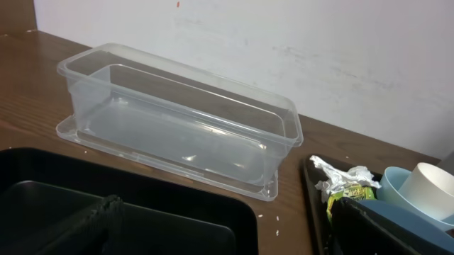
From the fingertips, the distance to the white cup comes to 37.9 cm.
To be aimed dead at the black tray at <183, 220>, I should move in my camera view down.
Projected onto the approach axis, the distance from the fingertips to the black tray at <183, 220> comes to 11.9 cm.
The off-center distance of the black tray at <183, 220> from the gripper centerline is 5.2 cm to the left.
